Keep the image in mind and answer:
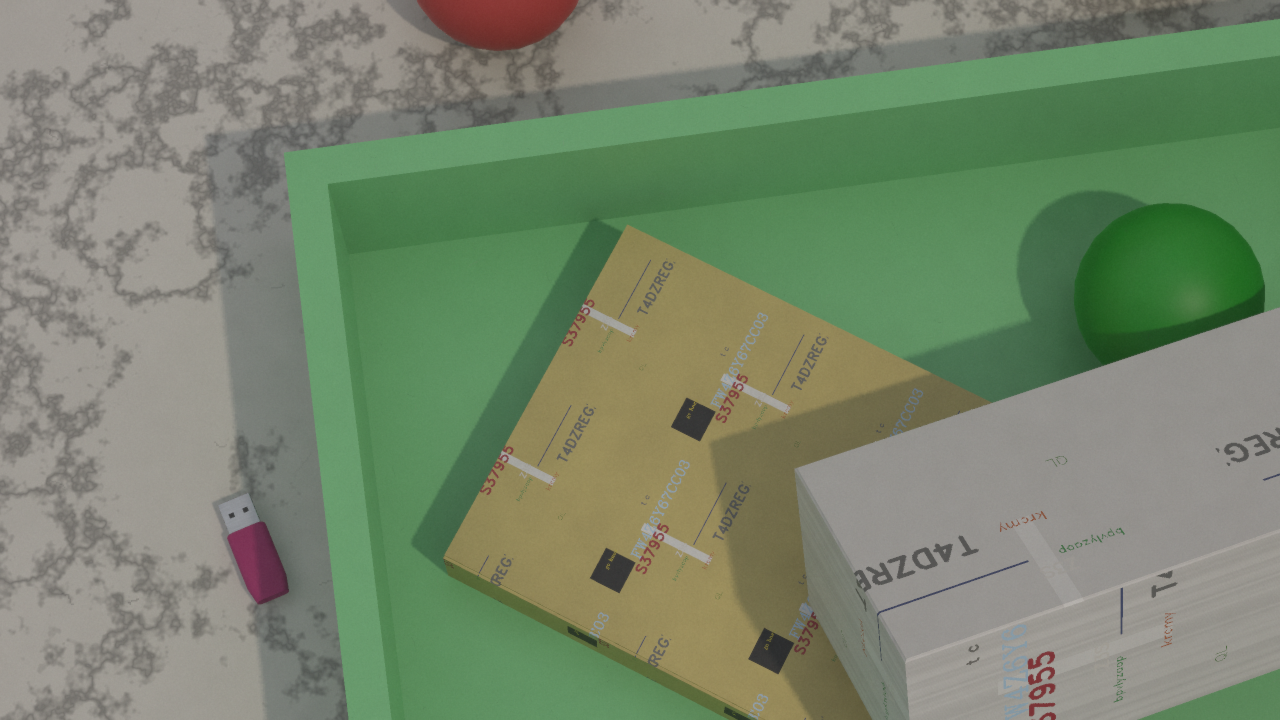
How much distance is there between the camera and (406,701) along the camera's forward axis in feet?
3.02

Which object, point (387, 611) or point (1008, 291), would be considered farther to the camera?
point (1008, 291)

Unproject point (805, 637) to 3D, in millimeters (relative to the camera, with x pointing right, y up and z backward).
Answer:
(57, -95, -899)

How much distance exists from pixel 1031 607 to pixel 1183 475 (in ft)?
0.24

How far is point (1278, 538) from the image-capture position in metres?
0.81

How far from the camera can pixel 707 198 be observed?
969mm

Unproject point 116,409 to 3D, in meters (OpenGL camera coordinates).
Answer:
(-0.191, -0.018, -0.954)

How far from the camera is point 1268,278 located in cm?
96.9

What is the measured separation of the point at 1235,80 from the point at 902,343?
0.15 m

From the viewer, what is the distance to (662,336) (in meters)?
0.93

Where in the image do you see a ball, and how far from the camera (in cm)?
[1163, 280], 89.9 cm

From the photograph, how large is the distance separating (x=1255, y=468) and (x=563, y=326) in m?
0.26

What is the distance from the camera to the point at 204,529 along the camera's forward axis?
3.088 ft

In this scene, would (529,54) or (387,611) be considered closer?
(387,611)

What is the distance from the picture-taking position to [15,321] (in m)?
0.96

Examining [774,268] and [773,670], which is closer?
[773,670]

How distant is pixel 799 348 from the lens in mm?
930

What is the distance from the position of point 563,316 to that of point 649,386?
0.06 meters
